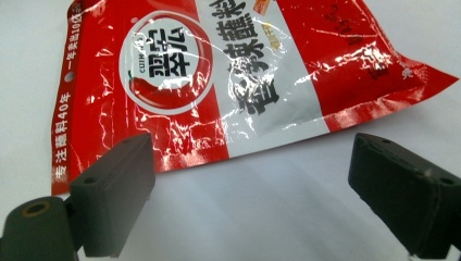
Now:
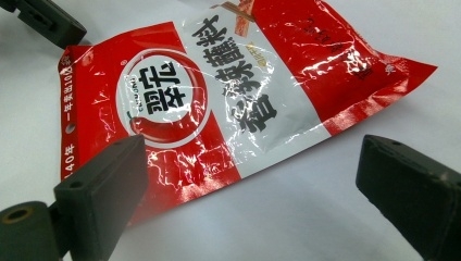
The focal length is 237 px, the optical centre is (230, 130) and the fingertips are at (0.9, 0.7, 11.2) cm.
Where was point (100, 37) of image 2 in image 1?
out of view
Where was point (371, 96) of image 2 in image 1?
[380, 98]
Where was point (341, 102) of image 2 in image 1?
[348, 99]
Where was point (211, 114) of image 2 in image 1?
[212, 88]
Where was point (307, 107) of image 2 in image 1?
[311, 98]
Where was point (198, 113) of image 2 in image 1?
[199, 85]
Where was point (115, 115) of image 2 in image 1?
[116, 73]
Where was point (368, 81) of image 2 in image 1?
[380, 81]
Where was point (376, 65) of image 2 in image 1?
[393, 67]
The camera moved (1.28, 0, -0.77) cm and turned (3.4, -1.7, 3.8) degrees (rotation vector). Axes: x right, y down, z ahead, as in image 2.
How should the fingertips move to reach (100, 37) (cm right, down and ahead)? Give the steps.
Match in image 1: out of view, so can't triangulate
Depth by eye ≈ 21.3 cm
Right of the camera = (x − centre x) × depth ÷ focal length = (100 − 230) × 21.3 ÷ 237 = -11.7 cm
Down from the camera = (y − centre y) × depth ÷ focal length = (37 − 130) × 21.3 ÷ 237 = -8.4 cm
From the fingertips = (right, down, depth) − fingertips = (-11.7, -8.4, 21.3) − (0.9, 0.7, 11.2) = (-12.6, -9.1, 10.1) cm
Between the fingers? no
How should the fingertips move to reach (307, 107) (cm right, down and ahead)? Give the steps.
Match in image 1: (311, 98)
Lens distortion: small
Corrected for the turn = (311, 98) rotated by (-3.4, 1.7, -3.8) degrees = (316, 106)
Disparity in x = 316 − 307 = 9 px, too small to triangulate
Depth by eye ≈ 15.3 cm
Right of the camera = (x − centre x) × depth ÷ focal length = (307 − 230) × 15.3 ÷ 237 = 5.0 cm
Down from the camera = (y − centre y) × depth ÷ focal length = (107 − 130) × 15.3 ÷ 237 = -1.5 cm
From the fingertips = (right, down, depth) − fingertips = (5.0, -1.5, 15.3) − (0.9, 0.7, 11.2) = (4.1, -2.2, 4.1) cm
Between the fingers? no
